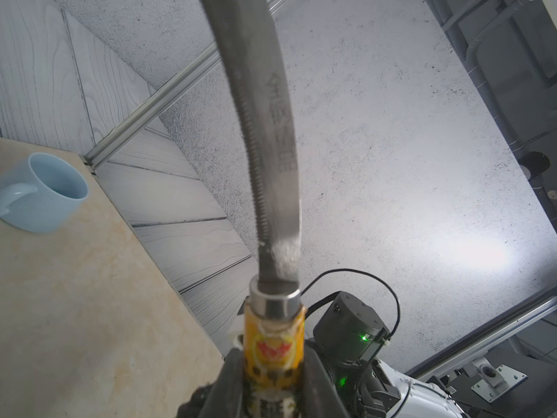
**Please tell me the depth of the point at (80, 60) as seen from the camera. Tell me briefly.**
It's 43.0 centimeters away.

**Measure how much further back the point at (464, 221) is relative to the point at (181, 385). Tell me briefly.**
Just about 20.4 centimeters.

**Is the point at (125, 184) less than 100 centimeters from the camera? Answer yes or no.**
Yes

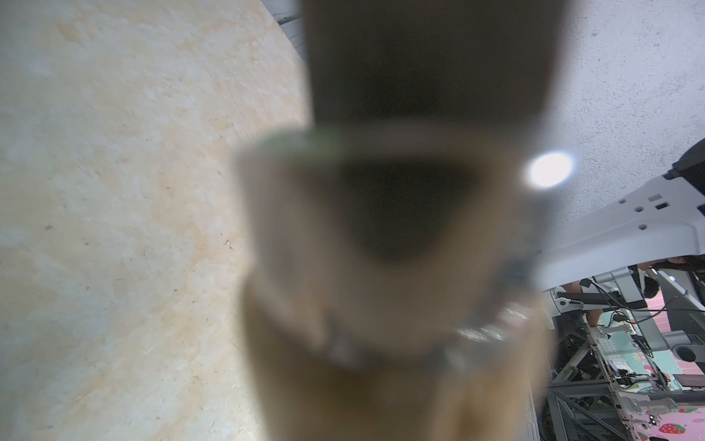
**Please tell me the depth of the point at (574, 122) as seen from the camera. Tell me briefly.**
It's 46.2 centimeters away.

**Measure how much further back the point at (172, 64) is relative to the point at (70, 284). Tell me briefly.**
Just about 12.8 centimeters.

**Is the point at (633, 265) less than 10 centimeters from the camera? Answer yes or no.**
No

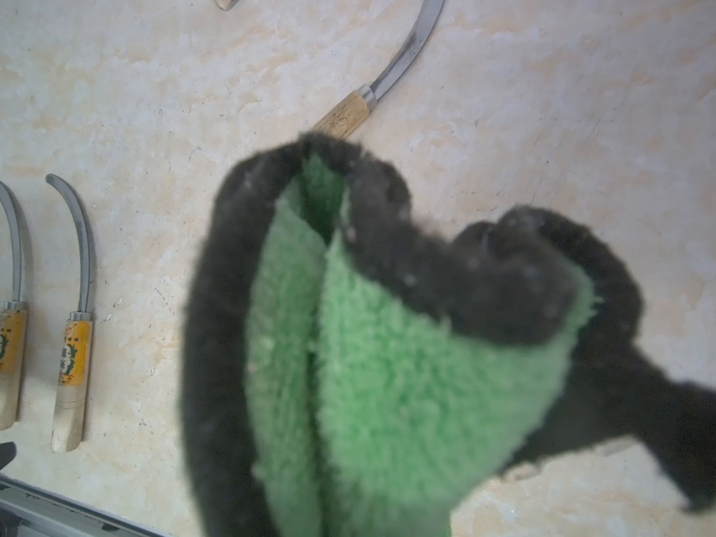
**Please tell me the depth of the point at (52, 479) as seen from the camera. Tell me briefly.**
It's 31.3 centimeters away.

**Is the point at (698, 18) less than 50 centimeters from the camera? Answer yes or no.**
Yes

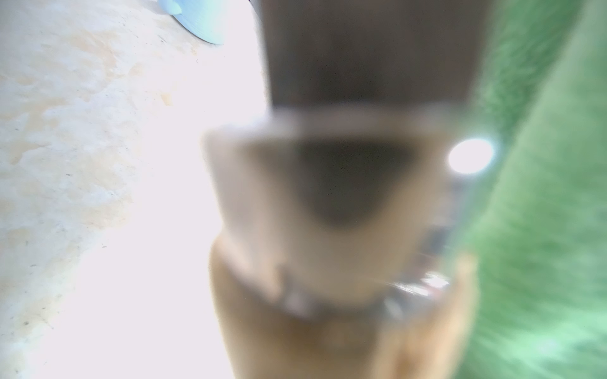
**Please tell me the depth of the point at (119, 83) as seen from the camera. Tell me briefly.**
It's 23.2 centimeters away.

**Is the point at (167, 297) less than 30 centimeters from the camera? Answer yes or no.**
Yes

